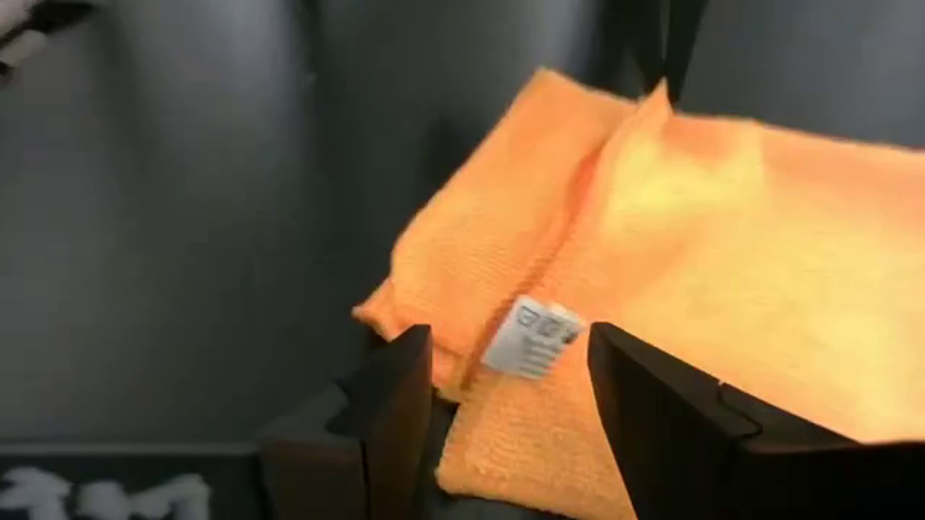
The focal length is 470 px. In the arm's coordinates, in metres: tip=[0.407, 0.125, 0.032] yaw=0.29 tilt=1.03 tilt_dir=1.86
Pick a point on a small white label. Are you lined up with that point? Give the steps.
Small white label: at (531, 335)
Going straight down, the gripper lands at: (499, 393)
Offset right in the picture ≈ 0.007 m
Offset up in the picture ≈ 0.009 m
Picture right, in the arm's axes = (cos(yaw), sin(yaw)) = (cos(0.29), sin(0.29)) = (0.958, 0.286)
Picture up, in the arm's axes = (-sin(yaw), cos(yaw)) = (-0.286, 0.958)
Move = offset right · picture right + offset up · picture up = 0.007 · (0.958, 0.286) + 0.009 · (-0.286, 0.958) = (0.004, 0.011) m
New position = tip + move = (0.407, 0.125) + (0.004, 0.011) = (0.411, 0.136) m
Length of the move = √(0.004² + 0.011²) = 0.012 m
Lined up (within 0.02 m)? 0.012 < 0.02, so yes
